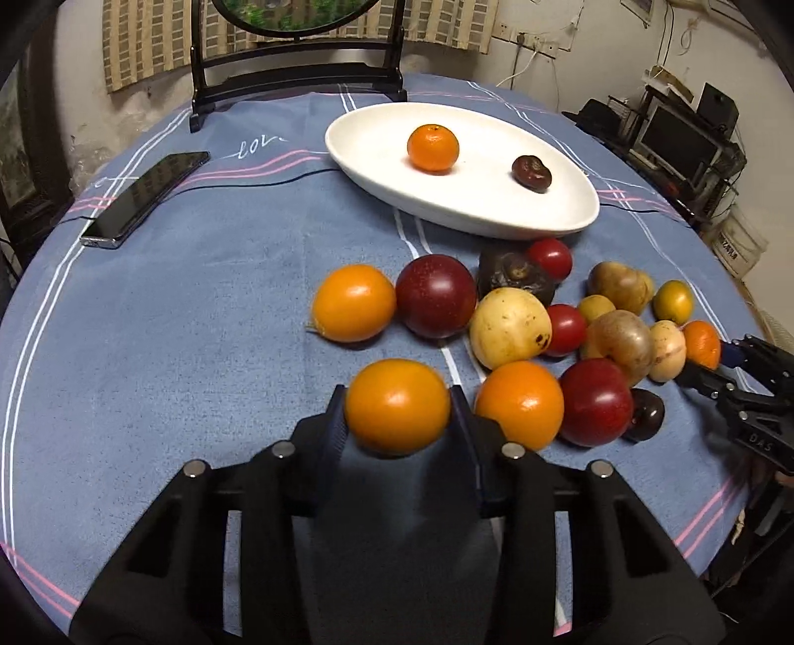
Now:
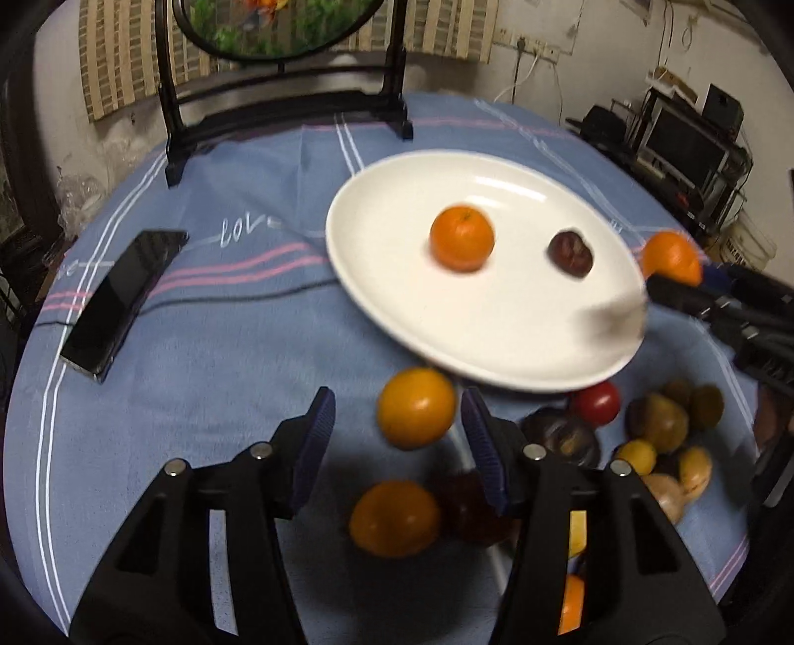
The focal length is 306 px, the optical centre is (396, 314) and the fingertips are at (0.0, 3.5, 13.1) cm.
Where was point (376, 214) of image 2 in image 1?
[368, 137]
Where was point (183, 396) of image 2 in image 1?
[193, 242]
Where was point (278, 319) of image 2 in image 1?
[282, 193]
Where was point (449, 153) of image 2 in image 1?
[434, 105]
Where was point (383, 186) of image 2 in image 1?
[377, 118]
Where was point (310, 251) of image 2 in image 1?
[313, 154]
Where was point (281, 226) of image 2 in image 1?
[291, 142]
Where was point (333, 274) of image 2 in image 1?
[331, 163]
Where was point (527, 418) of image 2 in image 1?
[481, 254]
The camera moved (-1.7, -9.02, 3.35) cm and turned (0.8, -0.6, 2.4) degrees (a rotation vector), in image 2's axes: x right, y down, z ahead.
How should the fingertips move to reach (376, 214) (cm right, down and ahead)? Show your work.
Match in image 1: (368, 137)
Lens distortion: too large to triangulate
Depth ≈ 23.6 cm
Right of the camera ≈ -1.6 cm
Down from the camera ≈ -8.0 cm
Offset = (right, down, depth) - fingertips = (-1.6, -8.0, 23.6) - (0.0, 3.5, 13.1) = (-1.6, -11.5, 10.5) cm
Would the fingertips close on that exact spot? no
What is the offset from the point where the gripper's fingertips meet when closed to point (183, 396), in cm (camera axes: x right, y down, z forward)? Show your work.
Match in image 1: (193, 242)
Lens distortion: too large to triangulate
Depth ≈ 14.3 cm
Right of the camera ≈ -12.5 cm
Down from the camera ≈ 4.8 cm
Offset = (right, down, depth) - fingertips = (-12.5, 4.8, 14.3) - (0.0, 3.5, 13.1) = (-12.5, 1.3, 1.2) cm
Would the fingertips close on that exact spot? no
